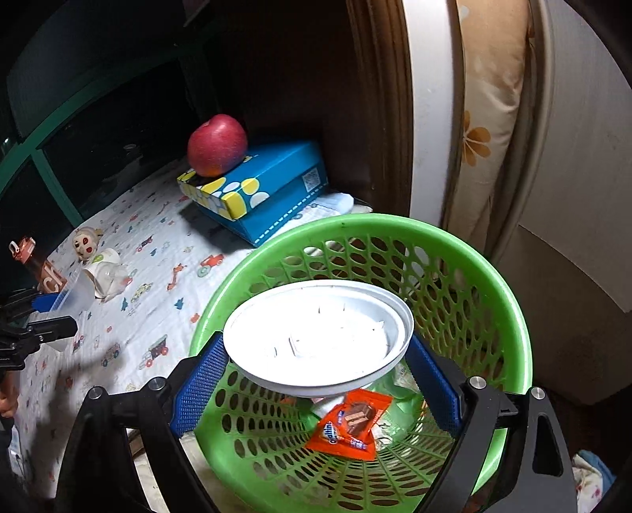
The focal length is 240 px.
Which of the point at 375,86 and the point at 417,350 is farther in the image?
the point at 375,86

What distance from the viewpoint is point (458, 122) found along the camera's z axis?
40.4 cm

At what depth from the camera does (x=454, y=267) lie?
19.9 centimetres

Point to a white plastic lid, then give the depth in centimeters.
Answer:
(318, 335), 11.5 centimeters

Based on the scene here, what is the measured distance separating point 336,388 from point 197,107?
960mm

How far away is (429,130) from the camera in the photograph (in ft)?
1.175

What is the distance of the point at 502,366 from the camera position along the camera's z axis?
134 millimetres

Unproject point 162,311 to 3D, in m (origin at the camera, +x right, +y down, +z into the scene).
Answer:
(-0.206, 0.059, 0.278)

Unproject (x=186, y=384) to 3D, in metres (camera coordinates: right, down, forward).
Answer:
(-0.046, 0.041, 0.070)

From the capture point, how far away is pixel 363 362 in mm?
101

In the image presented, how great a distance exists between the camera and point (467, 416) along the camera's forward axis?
0.053 meters

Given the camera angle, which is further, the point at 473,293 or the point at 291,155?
the point at 291,155

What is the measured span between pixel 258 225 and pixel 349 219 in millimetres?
123

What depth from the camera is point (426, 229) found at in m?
0.209

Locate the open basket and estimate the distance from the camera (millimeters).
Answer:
(454, 276), 203 millimeters

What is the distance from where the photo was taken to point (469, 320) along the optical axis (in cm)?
19.4

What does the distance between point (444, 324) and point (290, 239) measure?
0.627 feet

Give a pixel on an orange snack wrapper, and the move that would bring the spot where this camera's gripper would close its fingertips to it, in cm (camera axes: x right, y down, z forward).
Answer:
[350,424], offset (4.2, 15.6, 12.4)

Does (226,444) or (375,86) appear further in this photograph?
(375,86)

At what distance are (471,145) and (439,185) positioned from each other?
0.147 metres

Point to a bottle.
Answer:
(35, 265)
